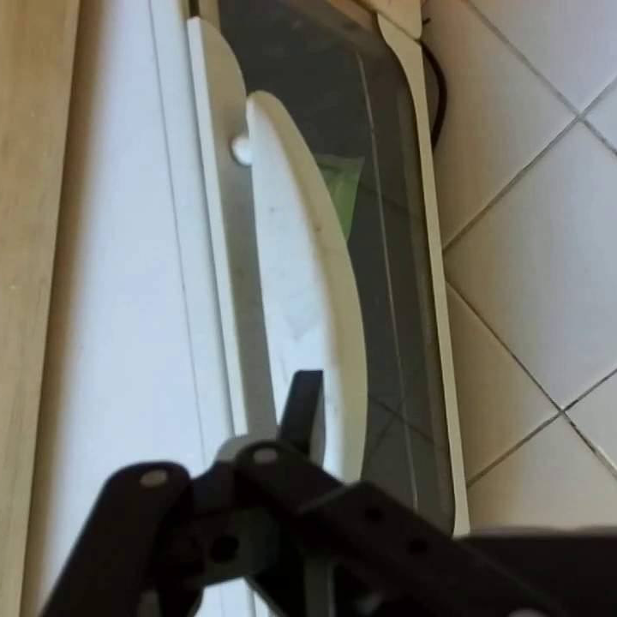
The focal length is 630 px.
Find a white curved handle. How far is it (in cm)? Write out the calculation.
Position in the image: (305, 266)
Opposite edges: (262, 293), (354, 278)
Span in the image = sqrt((354 - 262)^2 + (293 - 278)^2) = 93 px
Real span ≈ 2.6 cm
Depth = focal length * real span / span in the image = 630 * 2.6 / 93 = 17.6 cm
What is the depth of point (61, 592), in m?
0.08
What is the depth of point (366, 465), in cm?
27.4
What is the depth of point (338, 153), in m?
0.27
